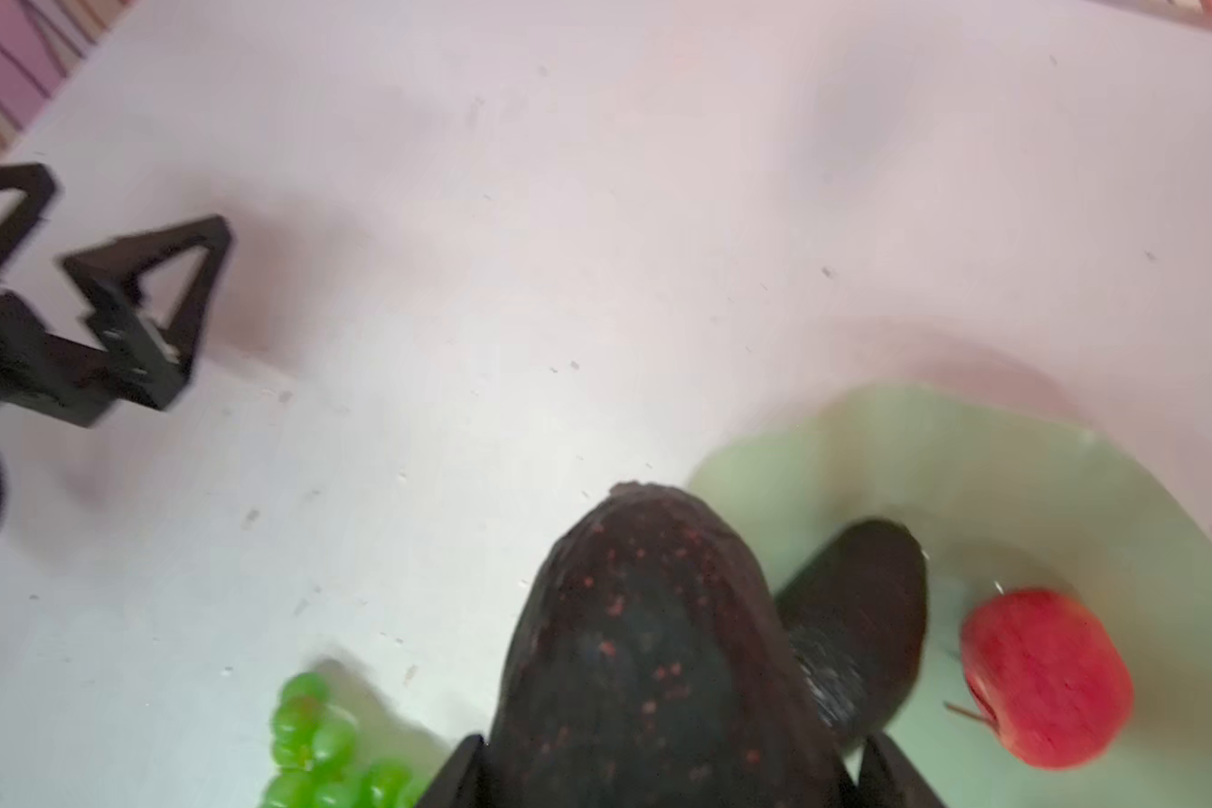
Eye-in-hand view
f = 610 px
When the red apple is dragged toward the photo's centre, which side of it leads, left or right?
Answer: left
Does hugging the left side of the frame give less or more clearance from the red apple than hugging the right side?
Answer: more
